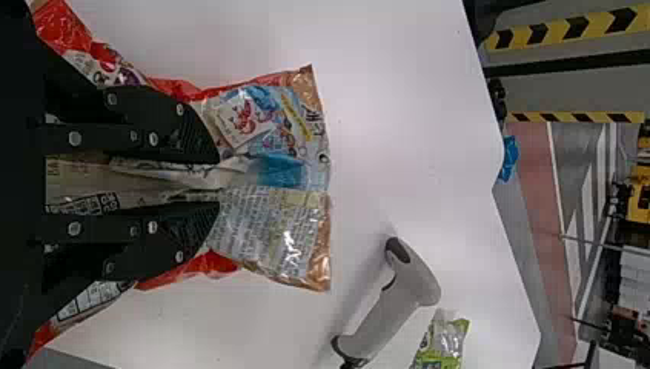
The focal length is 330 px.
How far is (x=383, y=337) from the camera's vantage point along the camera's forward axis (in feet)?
1.28

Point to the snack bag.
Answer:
(278, 134)

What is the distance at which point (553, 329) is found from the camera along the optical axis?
5.19 meters

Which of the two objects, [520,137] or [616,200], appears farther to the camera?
[616,200]

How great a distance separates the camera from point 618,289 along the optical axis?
26.739ft

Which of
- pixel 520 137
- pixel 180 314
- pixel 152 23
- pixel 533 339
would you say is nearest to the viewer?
pixel 152 23

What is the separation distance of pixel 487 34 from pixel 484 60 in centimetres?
16.4

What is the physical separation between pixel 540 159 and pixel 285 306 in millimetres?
3855

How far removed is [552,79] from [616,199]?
6962 mm

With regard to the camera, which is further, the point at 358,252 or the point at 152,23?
the point at 358,252

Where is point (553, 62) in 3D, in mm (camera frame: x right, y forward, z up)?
(913, 1317, 488)

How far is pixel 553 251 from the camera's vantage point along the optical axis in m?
4.46

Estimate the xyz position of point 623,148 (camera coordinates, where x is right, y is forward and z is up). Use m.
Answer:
(6.443, 7.152, 0.782)

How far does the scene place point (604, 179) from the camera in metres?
6.34

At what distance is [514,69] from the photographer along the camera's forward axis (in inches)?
56.21

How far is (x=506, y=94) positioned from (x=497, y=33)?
458 millimetres

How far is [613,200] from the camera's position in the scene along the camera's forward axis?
23.319 feet

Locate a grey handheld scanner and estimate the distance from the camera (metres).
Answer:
(391, 306), 0.396 metres

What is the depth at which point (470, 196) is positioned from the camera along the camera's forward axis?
61.3 cm

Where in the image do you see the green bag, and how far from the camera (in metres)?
[443,342], 0.619 metres
